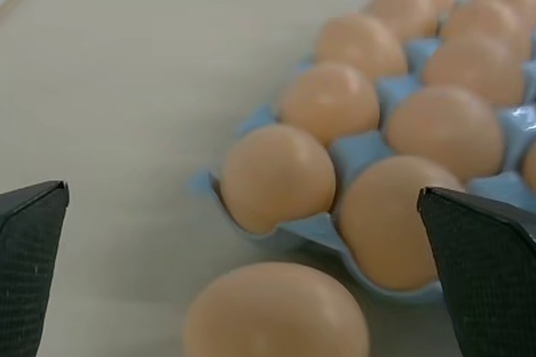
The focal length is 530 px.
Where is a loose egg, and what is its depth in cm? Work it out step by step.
Location: (276, 336)
Edge pixels: (183, 338), (369, 338)
Apparent size = 369 - 183 = 186 px
True size ~ 4.8 cm
Distance = focal length * true size / apparent size = 530 * 4.8 / 186 = 13.7 cm
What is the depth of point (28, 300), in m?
0.081
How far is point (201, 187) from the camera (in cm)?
18.0
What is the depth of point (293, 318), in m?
0.127
